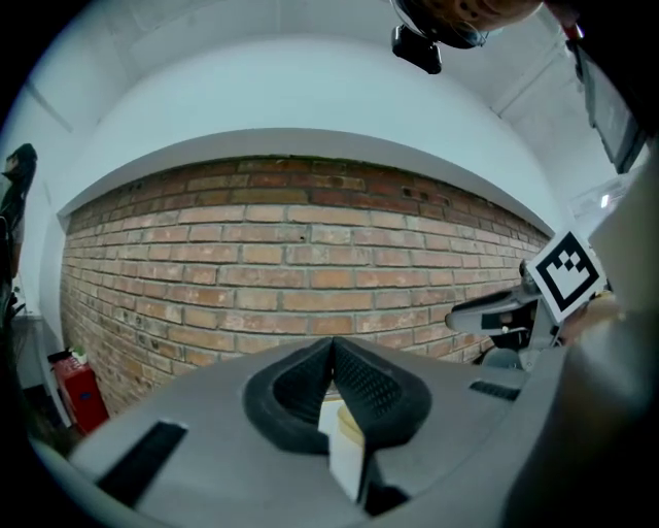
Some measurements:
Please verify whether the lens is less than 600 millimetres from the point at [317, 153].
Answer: yes
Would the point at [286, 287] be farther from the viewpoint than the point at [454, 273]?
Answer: no
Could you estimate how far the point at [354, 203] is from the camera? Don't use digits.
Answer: four hundred thirty-three millimetres
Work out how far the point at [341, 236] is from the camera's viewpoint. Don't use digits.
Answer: four hundred twelve millimetres
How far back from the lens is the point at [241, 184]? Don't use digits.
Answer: four hundred two millimetres
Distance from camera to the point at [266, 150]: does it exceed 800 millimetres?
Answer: no
